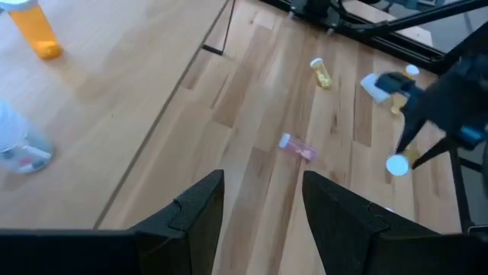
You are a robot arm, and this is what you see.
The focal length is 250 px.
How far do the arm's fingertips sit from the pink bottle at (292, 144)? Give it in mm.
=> Approximately 338 mm.
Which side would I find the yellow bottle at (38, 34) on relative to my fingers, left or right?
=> Going by the photo, left.
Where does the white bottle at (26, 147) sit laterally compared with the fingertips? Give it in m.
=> 0.167 m left, roughly.
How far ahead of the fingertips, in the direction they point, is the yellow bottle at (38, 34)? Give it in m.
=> About 0.147 m.
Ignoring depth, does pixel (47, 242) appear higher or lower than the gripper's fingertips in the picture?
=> Pixel (47, 242) is lower in the picture.
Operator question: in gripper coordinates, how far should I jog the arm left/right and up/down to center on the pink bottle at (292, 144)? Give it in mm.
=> To line the gripper up with the pink bottle at (292, 144) in its own frame, it should move 72 mm right and 103 mm down.
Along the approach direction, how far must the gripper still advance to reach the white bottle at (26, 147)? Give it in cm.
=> I'd say 6.5 cm.
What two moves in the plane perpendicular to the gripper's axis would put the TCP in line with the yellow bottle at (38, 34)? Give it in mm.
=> The gripper should go 201 mm left and 69 mm up.
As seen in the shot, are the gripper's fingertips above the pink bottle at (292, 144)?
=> No.
